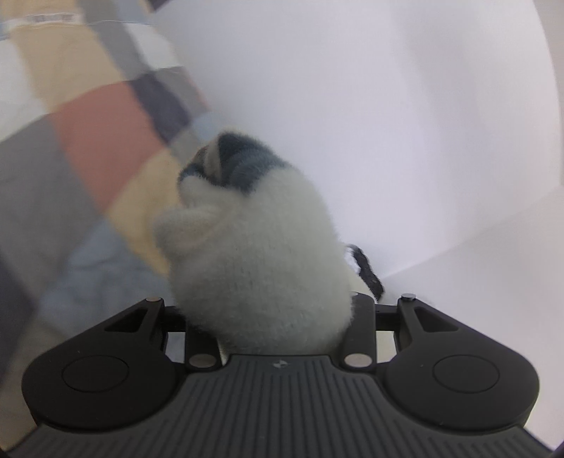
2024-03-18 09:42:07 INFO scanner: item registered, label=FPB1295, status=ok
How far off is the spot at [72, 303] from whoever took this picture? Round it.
19 cm
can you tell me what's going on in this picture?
a black gripper is holding a fuzzy, pale grey-white soft item with a dark bluish patch on top, with a blurry surface of coloured patches on the left and smooth whitish shapes on the right.
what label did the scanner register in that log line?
the label it registered was FPB1295.
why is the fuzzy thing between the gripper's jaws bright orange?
it isn't orange, it's mostly a pale greyish white.
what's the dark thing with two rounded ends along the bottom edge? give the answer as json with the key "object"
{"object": "robot gripper"}
